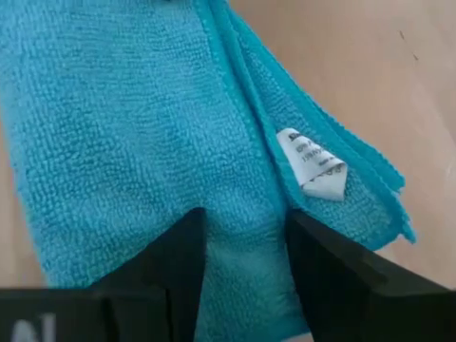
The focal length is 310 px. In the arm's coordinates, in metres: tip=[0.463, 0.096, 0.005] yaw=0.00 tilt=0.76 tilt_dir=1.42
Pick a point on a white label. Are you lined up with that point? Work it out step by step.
White label: at (313, 166)
Spot straight below the gripper: (254, 224)
Error right in the picture ~ 0.020 m
Error up in the picture ~ 0.020 m
Picture right, in the arm's axes = (cos(yaw), sin(yaw)) = (cos(0.00), sin(0.00)) = (1.000, 0.000)
Picture up, in the arm's axes = (-sin(yaw), cos(yaw)) = (0.000, 1.000)
Move = error right * picture right + error up * picture up = 0.020 * (1.000, 0.000) + 0.020 * (0.000, 1.000) = (0.020, 0.020) m
Target = tip + move = (0.463, 0.096) + (0.020, 0.020) = (0.483, 0.116) m
Length of the move = sqrt(0.020**2 + 0.020**2) = 0.028 m
Lined up (within 0.02 m)? 0.028 >= 0.02, so no
